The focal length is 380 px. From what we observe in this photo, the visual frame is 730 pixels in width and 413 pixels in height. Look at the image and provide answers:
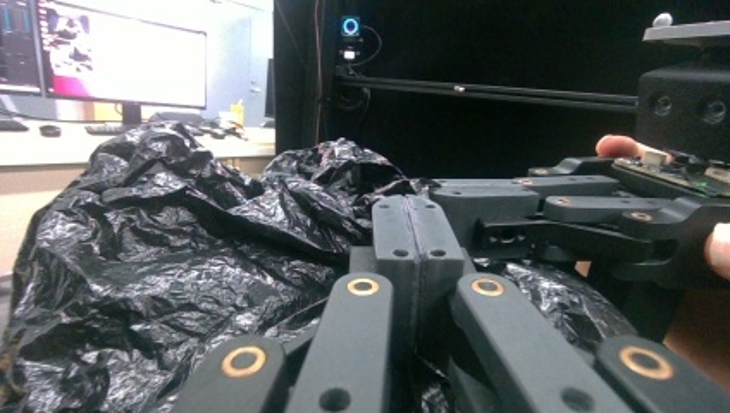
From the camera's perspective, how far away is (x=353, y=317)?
0.213ft

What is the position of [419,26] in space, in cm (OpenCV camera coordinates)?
(18.3, -62.0, 128.3)

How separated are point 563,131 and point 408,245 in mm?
1072

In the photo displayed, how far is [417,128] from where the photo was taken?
1364 mm

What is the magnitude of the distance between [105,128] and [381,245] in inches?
70.28

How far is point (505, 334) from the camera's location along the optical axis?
6.0cm

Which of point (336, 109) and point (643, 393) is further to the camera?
point (336, 109)

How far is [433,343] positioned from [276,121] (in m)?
1.44

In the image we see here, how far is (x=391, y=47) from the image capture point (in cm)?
138.4

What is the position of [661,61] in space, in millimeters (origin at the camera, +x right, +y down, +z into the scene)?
(668, -329, 838)

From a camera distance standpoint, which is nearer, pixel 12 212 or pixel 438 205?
pixel 438 205

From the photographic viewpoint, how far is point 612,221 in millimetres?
130

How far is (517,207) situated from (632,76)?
1.00m

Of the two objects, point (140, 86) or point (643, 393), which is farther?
point (140, 86)

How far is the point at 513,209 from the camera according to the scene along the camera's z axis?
119mm

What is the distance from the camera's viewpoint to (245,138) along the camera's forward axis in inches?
67.98

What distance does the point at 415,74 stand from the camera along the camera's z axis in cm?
132.6
